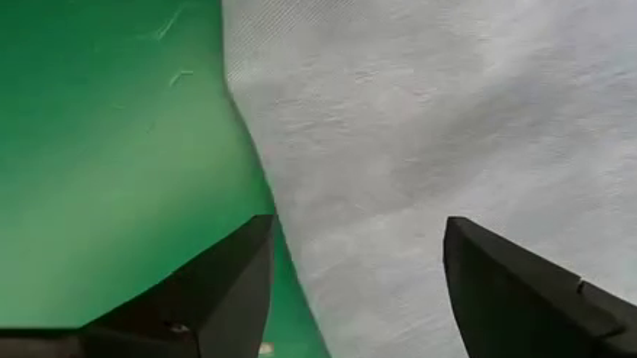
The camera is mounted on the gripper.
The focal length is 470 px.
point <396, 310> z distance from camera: 16 cm.
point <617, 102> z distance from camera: 17 cm.
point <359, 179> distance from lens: 16 cm.
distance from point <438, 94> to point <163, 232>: 10 cm.
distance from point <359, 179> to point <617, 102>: 10 cm.
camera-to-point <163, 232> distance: 15 cm.
